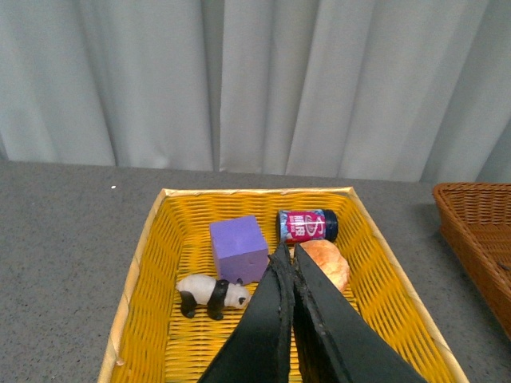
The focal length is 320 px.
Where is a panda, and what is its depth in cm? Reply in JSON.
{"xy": [200, 289], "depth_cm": 33.4}
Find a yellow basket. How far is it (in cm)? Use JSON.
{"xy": [156, 345], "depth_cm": 30.7}
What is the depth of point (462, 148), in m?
0.581
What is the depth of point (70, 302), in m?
0.364
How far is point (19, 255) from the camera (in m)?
0.414
